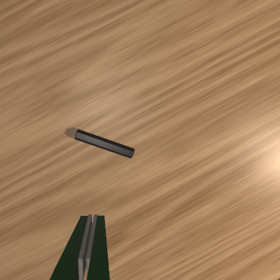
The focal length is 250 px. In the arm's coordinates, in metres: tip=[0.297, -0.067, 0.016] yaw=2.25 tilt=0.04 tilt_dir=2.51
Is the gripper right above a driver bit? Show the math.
Driver bit: pixel (104, 144)
Spot straight below the gripper: (99, 161)
Gap right in the image ≈ 0.005 m
Gap up in the image ≈ 0.017 m
Image right, in the arm's axes = (cos(yaw), sin(yaw)) = (cos(2.25), sin(2.25)) = (-0.628, 0.778)
Image up, in the arm's axes = (-sin(yaw), cos(yaw)) = (-0.778, -0.628)
Move = gap right × image right + gap up × image up = 0.005 × (-0.628, 0.778) + 0.017 × (-0.778, -0.628) = (-0.016, -0.007) m
Goal = tip + move = (0.297, -0.067) + (-0.016, -0.007) = (0.281, -0.074) m
Length of the move = √((-0.016)² + (-0.007)²) = 0.017 m
Lined up (within 0.02 m)? 0.017 < 0.02, so yes
